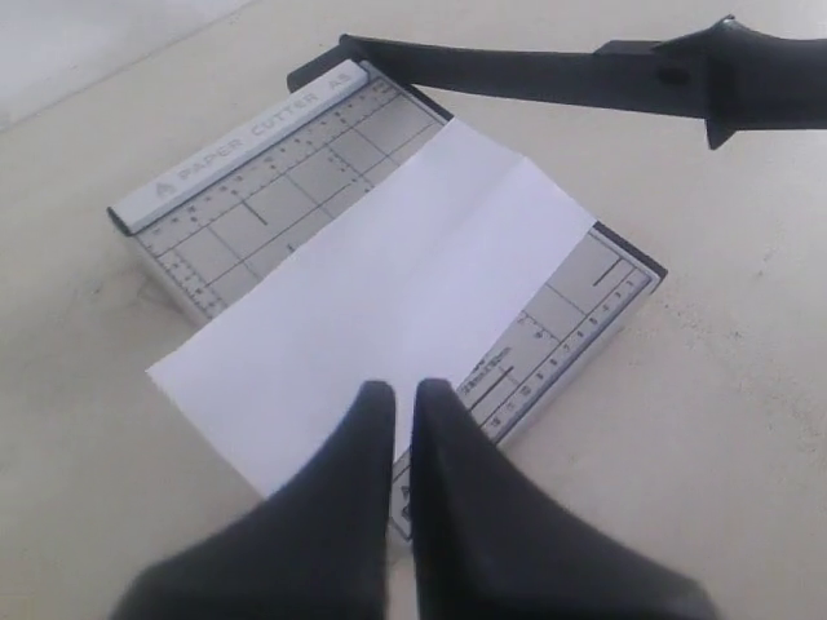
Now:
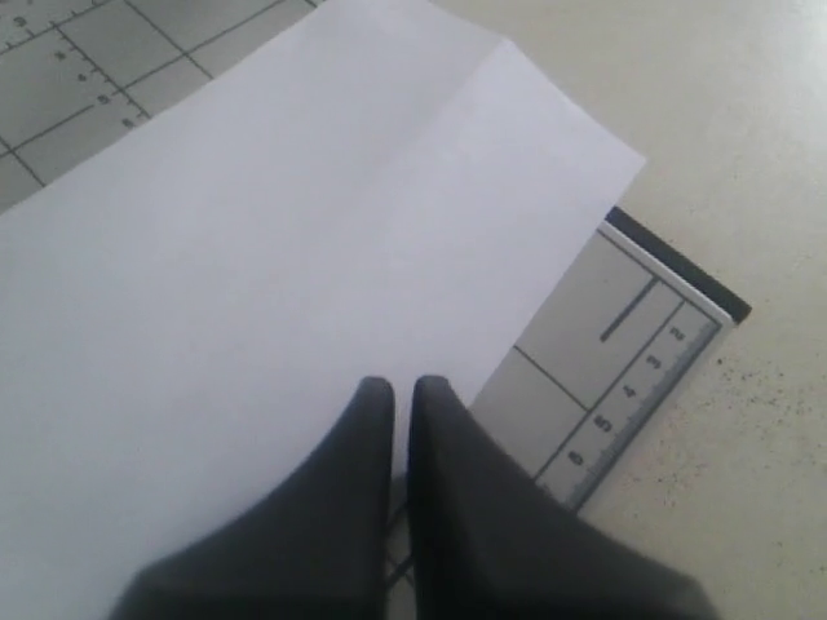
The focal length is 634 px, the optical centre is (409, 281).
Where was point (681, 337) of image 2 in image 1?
[632, 284]
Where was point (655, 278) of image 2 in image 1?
[620, 257]
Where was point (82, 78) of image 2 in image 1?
[342, 170]
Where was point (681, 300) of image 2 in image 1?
[633, 267]
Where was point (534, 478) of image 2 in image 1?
[561, 342]
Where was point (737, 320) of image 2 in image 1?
[661, 276]
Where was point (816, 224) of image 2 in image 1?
[709, 231]
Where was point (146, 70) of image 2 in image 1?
[370, 165]
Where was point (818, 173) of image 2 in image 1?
[713, 205]
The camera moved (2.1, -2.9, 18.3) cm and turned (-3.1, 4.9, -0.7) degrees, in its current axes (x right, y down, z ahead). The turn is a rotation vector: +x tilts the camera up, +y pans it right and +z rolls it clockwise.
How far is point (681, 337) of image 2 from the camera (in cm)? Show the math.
In image 1: (632, 284)
Lens distortion: small
With the camera's turn undone = (632, 284) rotated by (3.1, -4.9, 0.7) degrees = (573, 252)
Shift in x = 573 - 681 = -108 px
Pixels from centre = 573 - 409 = 164 px
Depth = (focal length * move right - pixels from centre * move ahead) / shift = (634 * 2.1 - 164 * 18.3) / (-108) = (1331.4 - 3001.2) / (-108) = -1669.8 / (-108) = 15.5 cm
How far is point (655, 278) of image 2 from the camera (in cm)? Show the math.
In image 1: (620, 257)
Lens distortion: small
With the camera's turn undone = (620, 257) rotated by (3.1, -4.9, 0.7) degrees = (562, 226)
Shift in x = 562 - 655 = -93 px
Pixels from centre = 562 - 409 = 153 px
Depth = (focal length * move right - pixels from centre * move ahead) / shift = (634 * 2.1 - 153 * 18.3) / (-93) = (1331.4 - 2799.9) / (-93) = -1468.5 / (-93) = 15.8 cm
